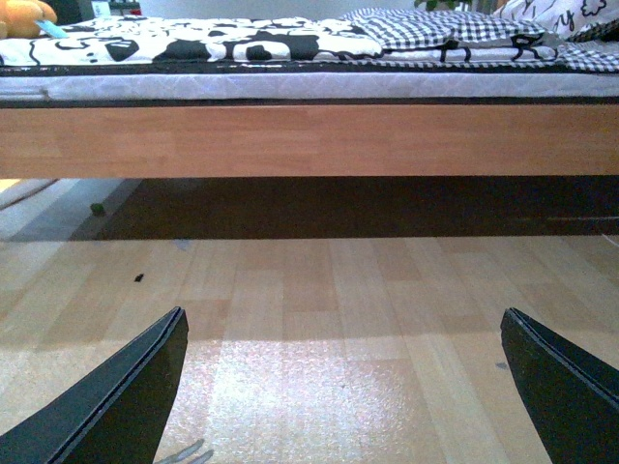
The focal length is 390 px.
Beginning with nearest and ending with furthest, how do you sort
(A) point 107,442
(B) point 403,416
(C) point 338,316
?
(A) point 107,442 < (B) point 403,416 < (C) point 338,316

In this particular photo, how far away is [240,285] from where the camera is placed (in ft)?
3.211

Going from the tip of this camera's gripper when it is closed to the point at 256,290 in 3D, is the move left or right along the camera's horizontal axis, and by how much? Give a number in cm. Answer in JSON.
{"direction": "left", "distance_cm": 14.0}

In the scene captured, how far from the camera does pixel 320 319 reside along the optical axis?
88.6cm

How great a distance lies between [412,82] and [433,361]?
1.979 ft

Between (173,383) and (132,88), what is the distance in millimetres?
917

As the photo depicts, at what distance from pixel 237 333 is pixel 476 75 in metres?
0.783

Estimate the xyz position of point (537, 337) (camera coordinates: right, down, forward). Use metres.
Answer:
(0.052, 0.023, 0.087)

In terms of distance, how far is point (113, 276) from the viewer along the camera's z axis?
99.9 cm

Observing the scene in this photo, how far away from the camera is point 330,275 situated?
1019mm

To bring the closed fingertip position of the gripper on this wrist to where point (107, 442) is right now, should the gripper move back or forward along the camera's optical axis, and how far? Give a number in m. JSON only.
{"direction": "back", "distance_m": 0.032}

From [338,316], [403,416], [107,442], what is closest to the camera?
[107,442]

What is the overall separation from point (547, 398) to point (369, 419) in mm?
644

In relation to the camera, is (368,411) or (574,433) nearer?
(574,433)

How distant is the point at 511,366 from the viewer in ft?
0.318

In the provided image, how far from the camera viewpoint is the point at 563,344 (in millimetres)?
83

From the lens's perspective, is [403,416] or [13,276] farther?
[13,276]

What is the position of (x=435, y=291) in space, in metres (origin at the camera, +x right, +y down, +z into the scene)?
(0.317, 0.139, 0.967)

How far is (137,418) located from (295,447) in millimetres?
621

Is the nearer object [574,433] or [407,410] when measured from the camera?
[574,433]

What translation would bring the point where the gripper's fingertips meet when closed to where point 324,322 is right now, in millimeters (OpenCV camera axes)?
(26, 174, 777)

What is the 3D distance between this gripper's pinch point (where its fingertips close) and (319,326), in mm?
789

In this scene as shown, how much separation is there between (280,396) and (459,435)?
0.311 meters

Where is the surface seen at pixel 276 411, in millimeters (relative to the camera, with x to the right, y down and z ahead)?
(-59, 310, 678)

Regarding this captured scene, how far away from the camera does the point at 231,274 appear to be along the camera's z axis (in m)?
1.019

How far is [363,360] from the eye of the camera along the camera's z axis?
784mm

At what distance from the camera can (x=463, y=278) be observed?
1009mm
